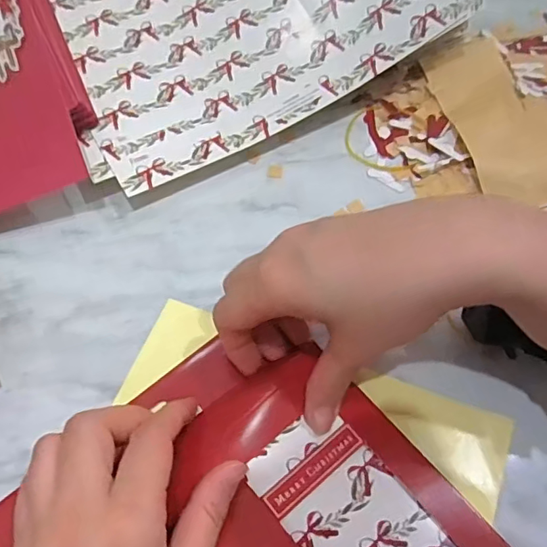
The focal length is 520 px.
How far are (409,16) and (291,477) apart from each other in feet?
1.02

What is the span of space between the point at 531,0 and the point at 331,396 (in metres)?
0.40

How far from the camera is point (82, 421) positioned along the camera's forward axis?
0.24 meters

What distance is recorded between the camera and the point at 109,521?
0.686 feet

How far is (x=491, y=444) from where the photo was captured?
271mm

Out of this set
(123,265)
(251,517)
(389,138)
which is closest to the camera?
(251,517)

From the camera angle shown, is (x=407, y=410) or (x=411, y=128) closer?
(x=407, y=410)

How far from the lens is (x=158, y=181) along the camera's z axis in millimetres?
347

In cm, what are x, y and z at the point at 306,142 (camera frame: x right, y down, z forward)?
(2.5, -9.3, 38.4)

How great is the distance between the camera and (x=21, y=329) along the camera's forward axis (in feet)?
1.04

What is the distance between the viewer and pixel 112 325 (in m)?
0.32

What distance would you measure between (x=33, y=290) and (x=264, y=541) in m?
0.20

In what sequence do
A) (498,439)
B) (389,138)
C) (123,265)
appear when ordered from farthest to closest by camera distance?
(389,138), (123,265), (498,439)

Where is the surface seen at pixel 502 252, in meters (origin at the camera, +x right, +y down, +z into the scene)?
(0.091, -0.007, 0.201)

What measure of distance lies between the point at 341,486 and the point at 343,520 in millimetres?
16

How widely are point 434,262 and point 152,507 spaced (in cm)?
15.4

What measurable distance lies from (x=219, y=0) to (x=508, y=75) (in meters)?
0.22

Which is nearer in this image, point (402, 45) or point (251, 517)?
point (251, 517)

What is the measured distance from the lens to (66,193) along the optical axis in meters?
0.36

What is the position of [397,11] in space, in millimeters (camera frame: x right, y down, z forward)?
(87, -179, 367)

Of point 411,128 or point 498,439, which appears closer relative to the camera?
point 498,439

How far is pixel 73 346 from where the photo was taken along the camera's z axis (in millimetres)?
315

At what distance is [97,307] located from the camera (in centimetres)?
32.5
